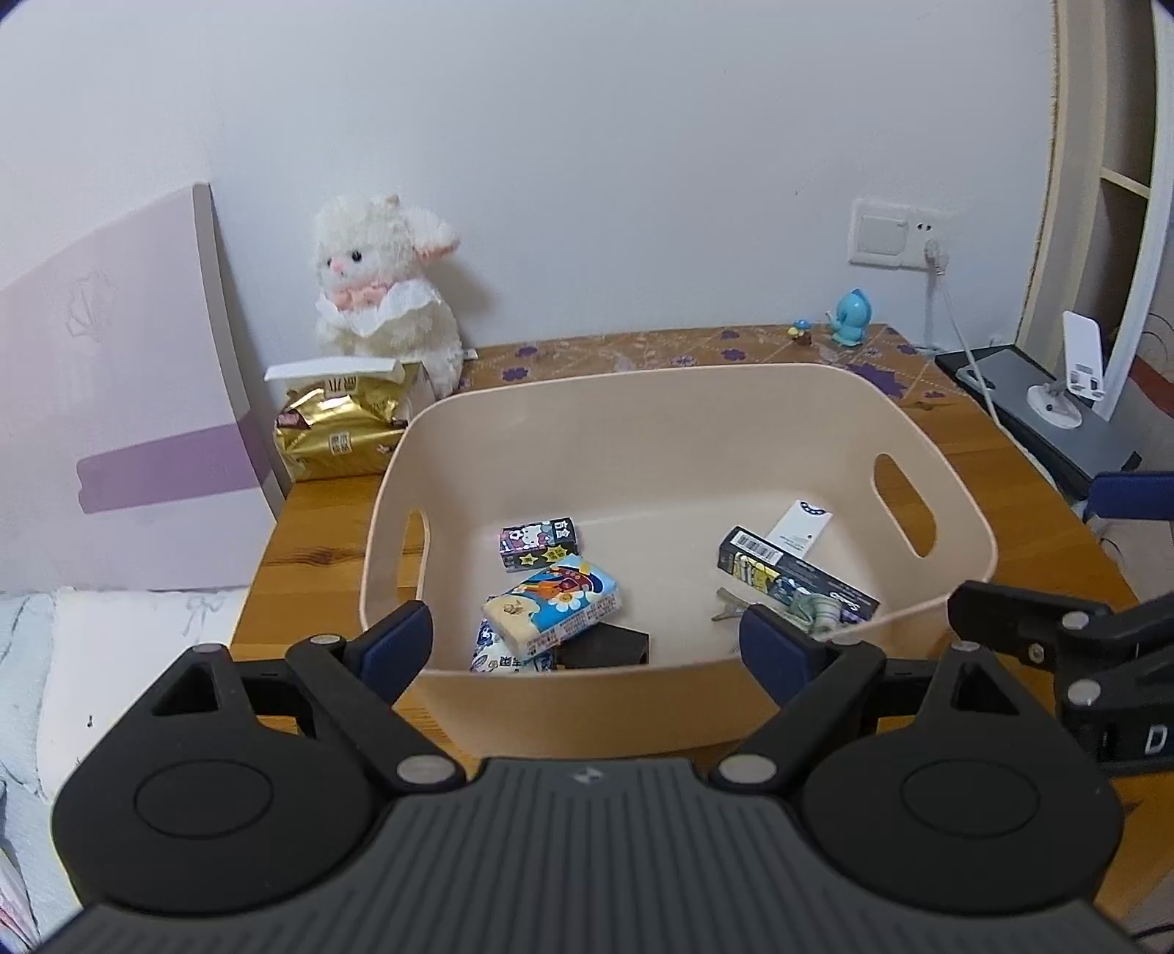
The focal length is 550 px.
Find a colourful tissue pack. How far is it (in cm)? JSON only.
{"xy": [553, 606], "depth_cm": 27.8}
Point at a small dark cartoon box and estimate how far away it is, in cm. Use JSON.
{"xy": [539, 543], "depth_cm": 35.7}
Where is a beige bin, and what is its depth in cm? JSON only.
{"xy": [682, 434], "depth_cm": 36.5}
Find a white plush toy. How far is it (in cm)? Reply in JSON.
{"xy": [386, 281], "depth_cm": 48.4}
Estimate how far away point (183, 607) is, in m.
0.654
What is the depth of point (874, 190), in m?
0.561
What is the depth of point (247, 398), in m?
0.629
